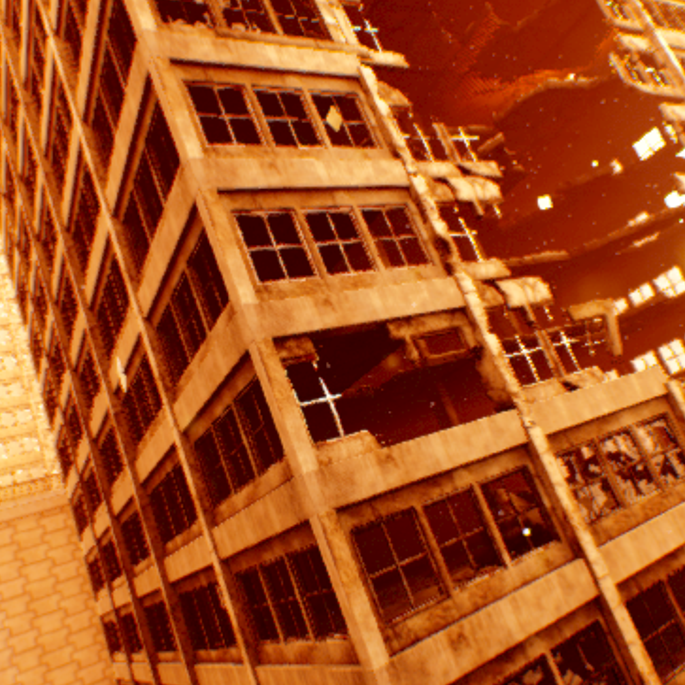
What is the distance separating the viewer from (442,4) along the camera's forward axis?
26.8 m

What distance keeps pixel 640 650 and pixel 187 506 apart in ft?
33.6

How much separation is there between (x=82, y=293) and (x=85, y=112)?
5862mm

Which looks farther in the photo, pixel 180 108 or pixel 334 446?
pixel 180 108

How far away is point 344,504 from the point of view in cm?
937

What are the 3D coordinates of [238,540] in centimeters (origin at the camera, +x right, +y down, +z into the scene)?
(-212, 404, 1184)

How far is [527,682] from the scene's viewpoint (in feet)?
48.8

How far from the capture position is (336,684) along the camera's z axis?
935cm

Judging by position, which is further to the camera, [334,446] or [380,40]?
[380,40]

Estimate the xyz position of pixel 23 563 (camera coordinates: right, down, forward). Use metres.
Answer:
(-24.92, 17.28, 44.40)

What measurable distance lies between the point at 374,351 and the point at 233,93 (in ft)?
21.7

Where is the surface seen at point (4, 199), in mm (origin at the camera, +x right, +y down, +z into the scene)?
(-17247, -7208, 30360)

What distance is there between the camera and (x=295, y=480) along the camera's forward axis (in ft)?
31.1

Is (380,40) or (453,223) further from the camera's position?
(453,223)

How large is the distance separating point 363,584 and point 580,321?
488 inches

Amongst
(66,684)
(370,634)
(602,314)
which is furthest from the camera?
(66,684)

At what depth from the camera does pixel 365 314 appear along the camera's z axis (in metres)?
11.3

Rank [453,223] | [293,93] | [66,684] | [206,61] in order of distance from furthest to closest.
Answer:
[66,684]
[453,223]
[293,93]
[206,61]

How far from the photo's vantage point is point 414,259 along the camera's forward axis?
26.7 meters

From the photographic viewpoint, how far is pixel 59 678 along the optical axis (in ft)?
138

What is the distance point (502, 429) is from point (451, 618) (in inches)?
148

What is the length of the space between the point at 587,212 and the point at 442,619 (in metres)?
24.6

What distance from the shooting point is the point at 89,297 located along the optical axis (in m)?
19.0
